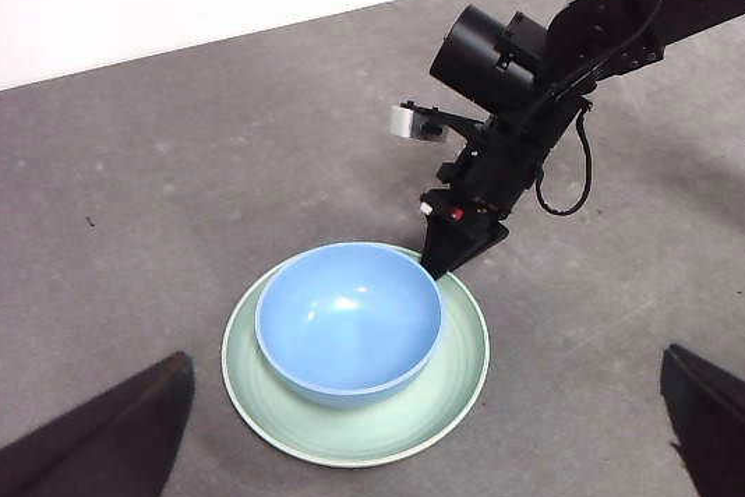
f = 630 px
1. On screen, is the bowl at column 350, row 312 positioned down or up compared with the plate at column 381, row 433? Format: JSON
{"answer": "up"}
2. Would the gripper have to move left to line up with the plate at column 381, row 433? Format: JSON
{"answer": true}
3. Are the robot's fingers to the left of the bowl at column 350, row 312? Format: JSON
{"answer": false}
